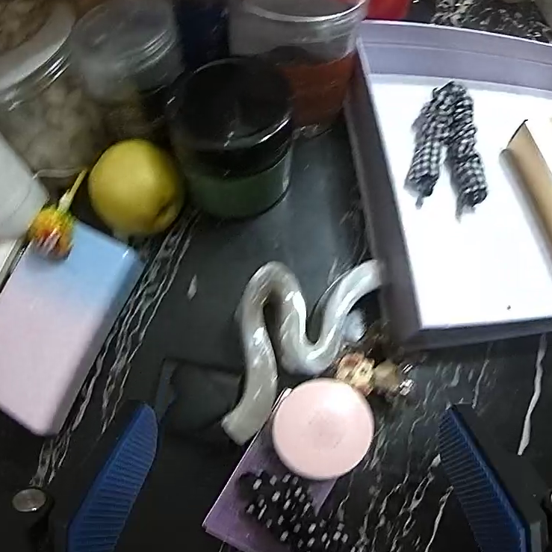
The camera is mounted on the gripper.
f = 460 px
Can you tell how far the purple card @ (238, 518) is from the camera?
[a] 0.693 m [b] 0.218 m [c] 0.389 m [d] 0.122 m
[b]
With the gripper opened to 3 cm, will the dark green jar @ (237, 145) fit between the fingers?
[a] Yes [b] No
[b]
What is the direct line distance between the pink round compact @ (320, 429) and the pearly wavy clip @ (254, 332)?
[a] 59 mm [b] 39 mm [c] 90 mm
[a]
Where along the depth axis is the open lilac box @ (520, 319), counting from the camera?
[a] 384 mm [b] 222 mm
[b]
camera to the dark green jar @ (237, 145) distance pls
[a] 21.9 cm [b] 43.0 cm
[a]
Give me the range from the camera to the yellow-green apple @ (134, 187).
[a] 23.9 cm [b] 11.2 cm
[a]
